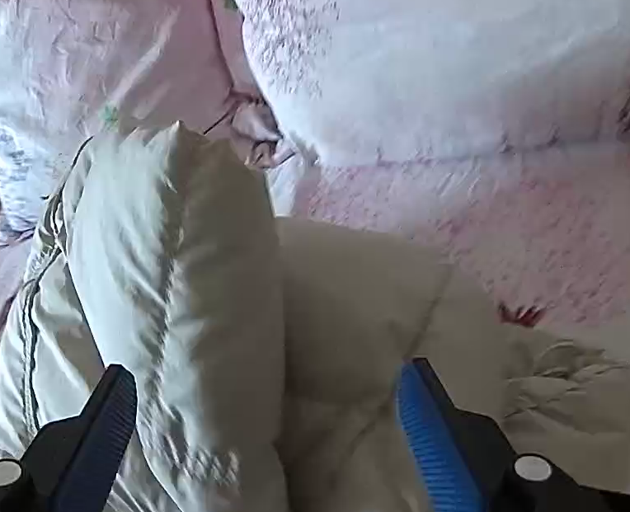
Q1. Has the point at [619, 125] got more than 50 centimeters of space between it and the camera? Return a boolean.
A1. false

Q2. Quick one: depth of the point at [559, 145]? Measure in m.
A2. 0.357 meters

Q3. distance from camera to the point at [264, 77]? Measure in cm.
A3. 44.9 centimeters

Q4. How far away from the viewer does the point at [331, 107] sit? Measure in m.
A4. 0.413 meters

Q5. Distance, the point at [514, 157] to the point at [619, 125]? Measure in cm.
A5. 9.3 centimeters

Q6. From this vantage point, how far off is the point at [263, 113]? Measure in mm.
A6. 492 millimeters

